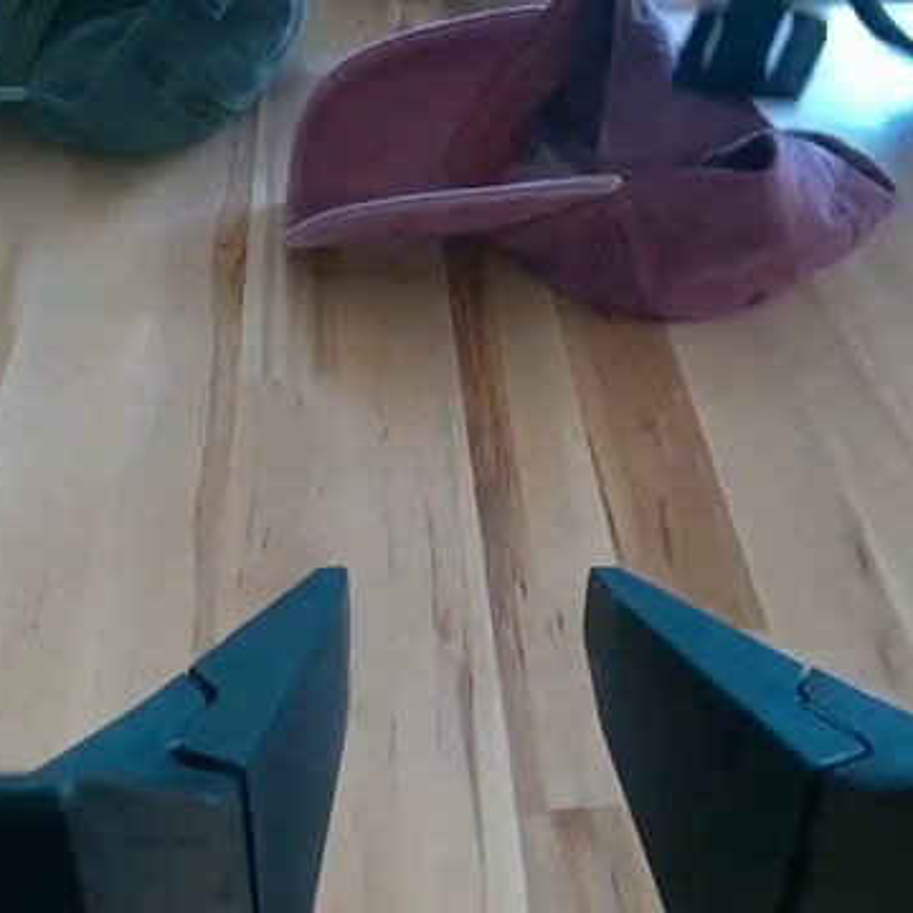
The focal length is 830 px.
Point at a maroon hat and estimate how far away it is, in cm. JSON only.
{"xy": [503, 128], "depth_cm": 40.7}
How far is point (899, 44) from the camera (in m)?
0.470
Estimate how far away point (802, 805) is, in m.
0.060
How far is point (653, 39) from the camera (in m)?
0.341
